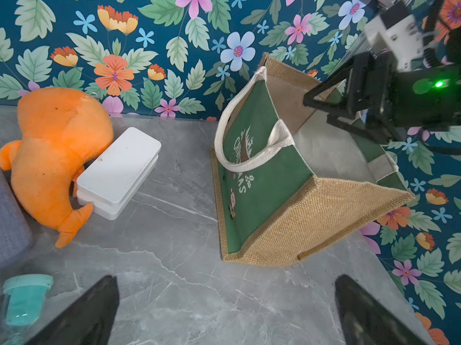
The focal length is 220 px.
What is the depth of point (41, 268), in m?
0.28
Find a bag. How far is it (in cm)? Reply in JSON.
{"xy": [290, 206], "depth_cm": 26.3}
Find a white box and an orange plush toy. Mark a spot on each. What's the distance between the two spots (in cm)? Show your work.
White box: at (109, 182), depth ≈ 32.5 cm
Orange plush toy: at (63, 119), depth ≈ 31.2 cm
Difference in the image plane ≈ 10.2 cm
Depth difference = 32.5 - 31.2 = 1.3 cm
Straight-line distance = √(difference in the image plane² + depth difference²) = √(10.2² + 1.3²) = 10.3 cm
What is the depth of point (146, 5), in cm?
36.6
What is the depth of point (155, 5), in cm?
37.0
